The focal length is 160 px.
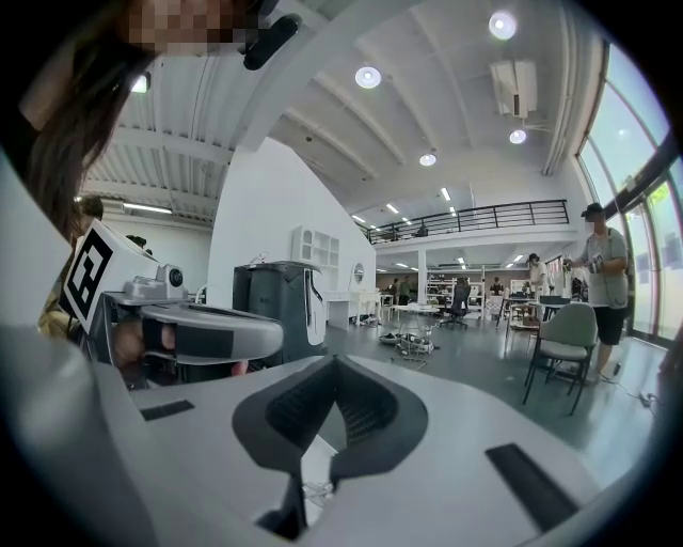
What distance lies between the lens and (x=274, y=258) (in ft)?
8.190

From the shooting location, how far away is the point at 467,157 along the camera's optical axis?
4107mm

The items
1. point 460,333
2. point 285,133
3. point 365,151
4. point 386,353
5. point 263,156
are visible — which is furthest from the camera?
point 365,151

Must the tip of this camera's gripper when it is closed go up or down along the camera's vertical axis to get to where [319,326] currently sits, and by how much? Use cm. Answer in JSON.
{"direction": "down", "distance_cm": 46.1}

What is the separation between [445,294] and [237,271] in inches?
221.89

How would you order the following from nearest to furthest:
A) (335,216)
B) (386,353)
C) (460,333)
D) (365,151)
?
(386,353)
(460,333)
(335,216)
(365,151)

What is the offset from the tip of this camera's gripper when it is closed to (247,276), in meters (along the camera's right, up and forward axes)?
(-0.953, 0.045, 1.429)

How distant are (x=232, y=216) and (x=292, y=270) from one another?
85.0cm

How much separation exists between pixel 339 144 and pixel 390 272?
19.646 ft

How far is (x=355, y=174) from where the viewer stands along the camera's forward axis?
6.371 metres

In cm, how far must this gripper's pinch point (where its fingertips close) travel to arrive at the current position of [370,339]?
261.1

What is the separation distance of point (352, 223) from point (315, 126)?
361.5 centimetres

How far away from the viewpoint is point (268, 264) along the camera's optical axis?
1289 millimetres

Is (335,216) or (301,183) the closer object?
(301,183)

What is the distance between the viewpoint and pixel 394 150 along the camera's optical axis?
15.924 ft

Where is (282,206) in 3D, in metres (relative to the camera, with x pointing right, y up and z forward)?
(-0.985, 1.183, 2.557)

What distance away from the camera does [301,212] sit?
9.425 ft

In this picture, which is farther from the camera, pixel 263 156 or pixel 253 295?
pixel 263 156

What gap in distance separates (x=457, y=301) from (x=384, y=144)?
570.8 centimetres

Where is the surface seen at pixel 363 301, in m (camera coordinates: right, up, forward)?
(0.545, -0.605, 3.622)

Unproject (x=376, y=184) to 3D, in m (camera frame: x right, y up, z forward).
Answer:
(1.667, 4.149, 6.647)

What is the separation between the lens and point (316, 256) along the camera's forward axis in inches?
116.56

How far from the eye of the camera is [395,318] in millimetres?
4230

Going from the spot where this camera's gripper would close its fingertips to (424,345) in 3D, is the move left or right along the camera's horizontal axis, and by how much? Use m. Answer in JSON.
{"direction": "right", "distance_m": 1.098}

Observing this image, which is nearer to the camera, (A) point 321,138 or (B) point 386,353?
(B) point 386,353

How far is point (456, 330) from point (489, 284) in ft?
10.513

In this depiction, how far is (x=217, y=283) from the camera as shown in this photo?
1.271 m
